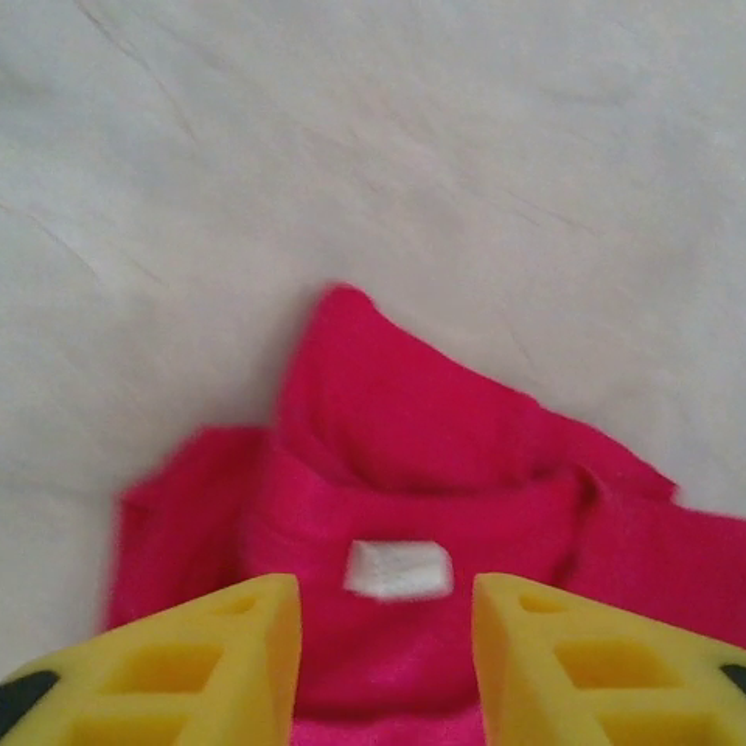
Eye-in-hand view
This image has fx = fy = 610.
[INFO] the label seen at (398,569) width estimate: 0.7 in
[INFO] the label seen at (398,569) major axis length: 1.3 in
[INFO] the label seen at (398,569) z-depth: 7.1 in
